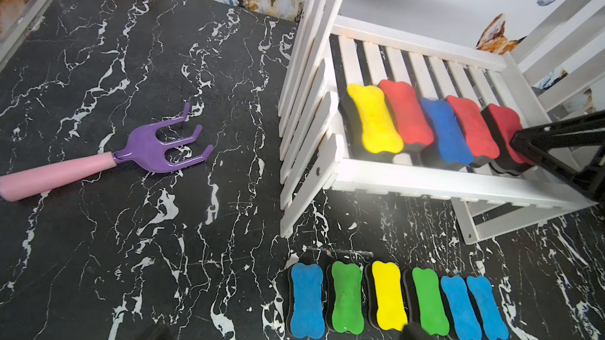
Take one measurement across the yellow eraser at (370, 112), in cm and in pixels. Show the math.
True size ≈ 6.4 cm
Edges: (359, 85), (386, 151)
Apparent size = sqrt((386 - 359)^2 + (151 - 85)^2) = 71 px
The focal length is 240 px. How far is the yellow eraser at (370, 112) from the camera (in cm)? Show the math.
Distance = focal length * true size / apparent size = 240 * 6.4 / 71 = 21.6 cm
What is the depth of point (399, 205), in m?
0.365
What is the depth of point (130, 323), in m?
0.234
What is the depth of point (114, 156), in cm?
28.4
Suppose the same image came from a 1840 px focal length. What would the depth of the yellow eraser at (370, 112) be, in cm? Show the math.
Distance = focal length * true size / apparent size = 1840 * 6.4 / 71 = 165.9 cm
